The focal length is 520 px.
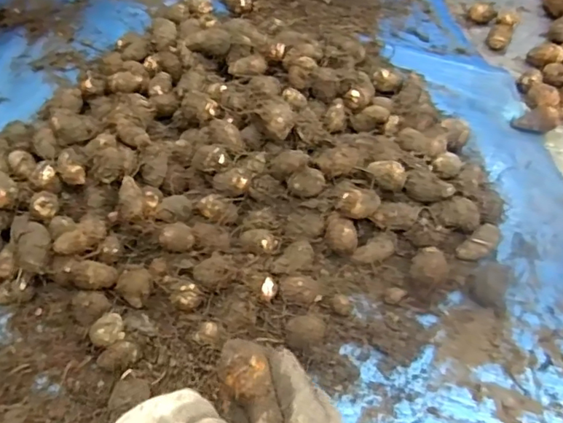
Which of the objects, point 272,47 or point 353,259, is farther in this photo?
point 272,47

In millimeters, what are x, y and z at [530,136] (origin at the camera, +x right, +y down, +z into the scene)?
(371, -111, 806)

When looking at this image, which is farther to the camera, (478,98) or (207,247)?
(478,98)

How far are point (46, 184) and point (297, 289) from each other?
1.097ft

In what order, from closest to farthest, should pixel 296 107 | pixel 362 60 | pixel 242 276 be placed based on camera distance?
pixel 242 276 → pixel 296 107 → pixel 362 60

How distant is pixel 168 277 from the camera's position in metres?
0.617

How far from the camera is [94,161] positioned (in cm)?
62.6

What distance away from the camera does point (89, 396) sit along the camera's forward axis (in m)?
0.560

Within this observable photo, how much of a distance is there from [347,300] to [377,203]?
125mm

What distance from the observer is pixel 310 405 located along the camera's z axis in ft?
1.188

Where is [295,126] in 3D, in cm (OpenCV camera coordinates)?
(1.8, -11.4, 70.3)

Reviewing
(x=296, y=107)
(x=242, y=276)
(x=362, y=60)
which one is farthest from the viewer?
(x=362, y=60)

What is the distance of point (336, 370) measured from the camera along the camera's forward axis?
599 millimetres

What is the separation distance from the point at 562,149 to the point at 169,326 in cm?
62.3

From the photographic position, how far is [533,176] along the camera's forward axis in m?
0.773

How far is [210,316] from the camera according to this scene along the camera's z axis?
1.968 feet

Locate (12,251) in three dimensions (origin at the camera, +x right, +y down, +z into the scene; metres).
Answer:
(-0.321, 0.048, 0.607)

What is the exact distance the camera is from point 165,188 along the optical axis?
67.6 centimetres

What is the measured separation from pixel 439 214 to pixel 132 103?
1.416 feet

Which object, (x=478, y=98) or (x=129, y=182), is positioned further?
(x=478, y=98)

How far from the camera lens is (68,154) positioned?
63.5 cm

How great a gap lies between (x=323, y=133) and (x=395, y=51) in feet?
0.887

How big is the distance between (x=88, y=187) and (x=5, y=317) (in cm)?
18.3
